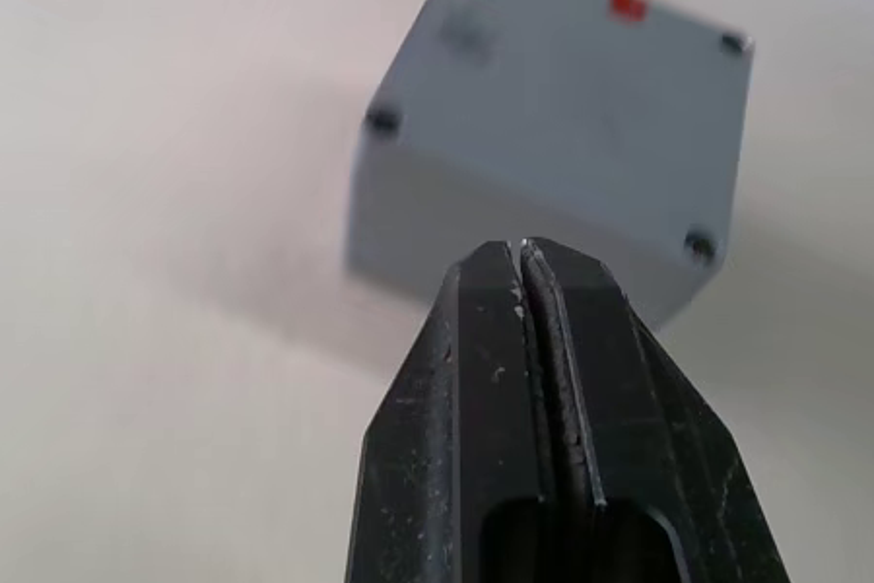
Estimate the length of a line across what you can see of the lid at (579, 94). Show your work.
Actual span ≈ 7.7 cm
Edges: (413, 28), (737, 158)
Span in pixels = √((737 - 413)² + (158 - 28)²) = 349 px
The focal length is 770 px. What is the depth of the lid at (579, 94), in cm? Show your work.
Depth = focal length × actual span / span in pixels = 770 × 7.7 / 349 = 17.0 cm
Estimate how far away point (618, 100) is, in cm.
17.1
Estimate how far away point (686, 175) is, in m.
0.162
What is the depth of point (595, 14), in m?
0.185
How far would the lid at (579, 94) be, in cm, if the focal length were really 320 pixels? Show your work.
Depth = focal length × actual span / span in pixels = 320 × 7.7 / 349 = 7.1 cm
